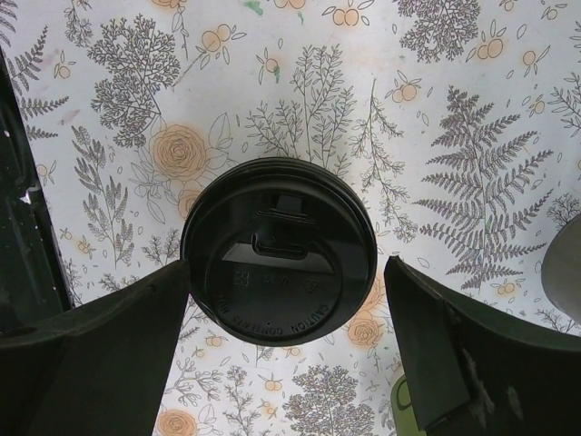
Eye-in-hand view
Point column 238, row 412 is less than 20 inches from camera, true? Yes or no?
yes

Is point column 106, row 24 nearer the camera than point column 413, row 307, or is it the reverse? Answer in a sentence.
For point column 106, row 24 versus point column 413, row 307, closer to the camera is point column 413, row 307.

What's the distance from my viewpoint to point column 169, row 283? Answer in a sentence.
In this image, the depth of point column 169, row 283 is roughly 4.9 inches.

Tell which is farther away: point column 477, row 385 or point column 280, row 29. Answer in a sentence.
Seen from the camera, of point column 477, row 385 and point column 280, row 29 the further one is point column 280, row 29.

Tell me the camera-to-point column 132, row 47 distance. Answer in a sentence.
The distance from the camera to point column 132, row 47 is 9.1 inches.

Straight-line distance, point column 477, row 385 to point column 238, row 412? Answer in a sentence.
The estimated distance from point column 238, row 412 to point column 477, row 385 is 12.1 inches.

